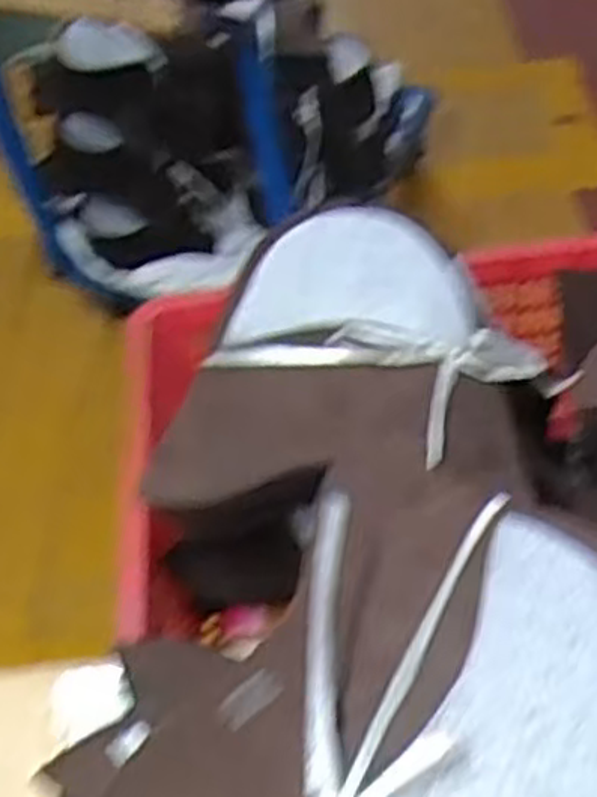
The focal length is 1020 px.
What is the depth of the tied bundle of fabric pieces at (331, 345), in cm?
68.2
